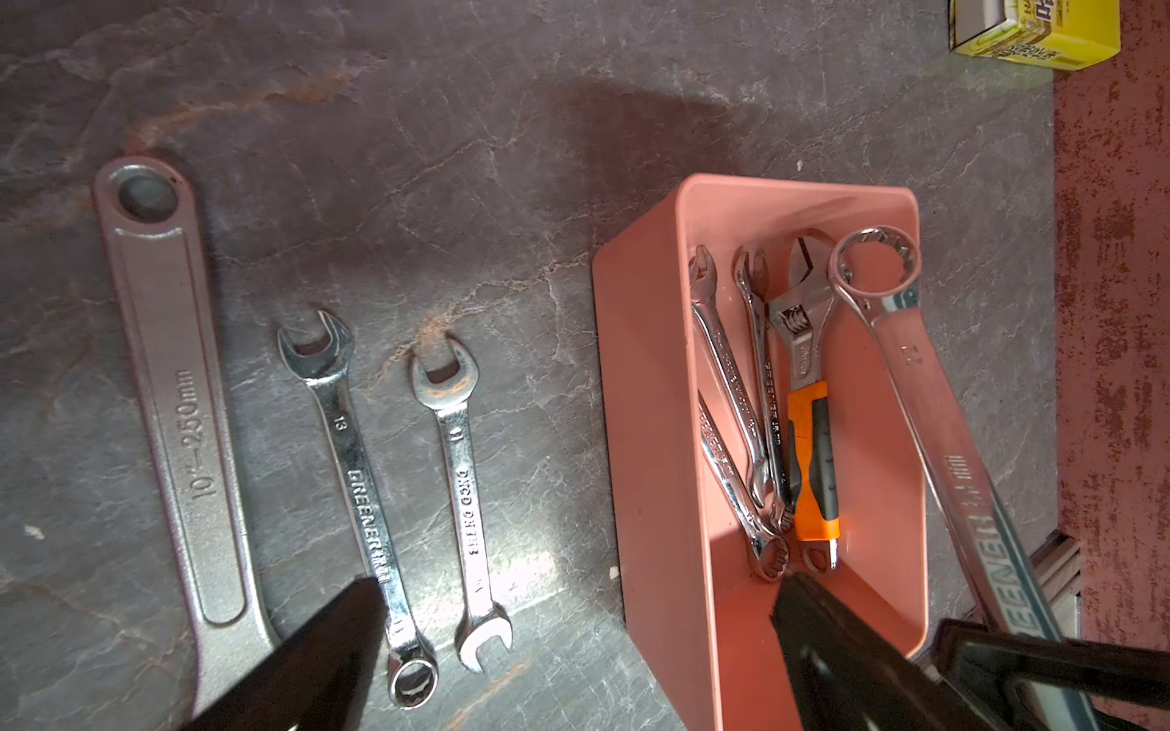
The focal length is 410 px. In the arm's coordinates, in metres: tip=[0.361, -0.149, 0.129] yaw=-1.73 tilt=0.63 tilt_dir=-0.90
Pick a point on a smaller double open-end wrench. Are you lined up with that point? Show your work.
Smaller double open-end wrench: pixel (445, 397)
Spot straight below the gripper: (477, 471)
Error right in the image ≈ -0.015 m
Error up in the image ≈ 0.034 m
Image right, in the arm's axes = (cos(yaw), sin(yaw)) = (cos(-1.73), sin(-1.73)) = (-0.159, -0.987)
Image up, in the arm's axes = (-sin(yaw), cos(yaw)) = (0.987, -0.159)
Move = error right · image right + error up · image up = -0.015 · (-0.159, -0.987) + 0.034 · (0.987, -0.159) = (0.036, 0.009) m
Target = tip + move = (0.361, -0.149) + (0.036, 0.009) = (0.397, -0.140) m
Distance to move = √(0.036² + 0.009²) = 0.037 m
Lined up (within 0.02 m)? 0.037 ≥ 0.02, so no
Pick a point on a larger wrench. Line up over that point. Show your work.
Larger wrench: pixel (969, 501)
Spot straight below the gripper: (477, 471)
Error right in the image ≈ 0.143 m
Error up in the image ≈ 0.004 m
Image right, in the arm's axes = (cos(yaw), sin(yaw)) = (cos(-1.73), sin(-1.73)) = (-0.159, -0.987)
Image up, in the arm's axes = (-sin(yaw), cos(yaw)) = (0.987, -0.159)
Move = error right · image right + error up · image up = 0.143 · (-0.159, -0.987) + 0.004 · (0.987, -0.159) = (-0.019, -0.142) m
Target = tip + move = (0.361, -0.149) + (-0.019, -0.142) = (0.342, -0.291) m
Distance to move = √((-0.019)² + (-0.142)²) = 0.143 m
Lined up to begin with (within 0.02 m)? 0.143 ≥ 0.02, so no
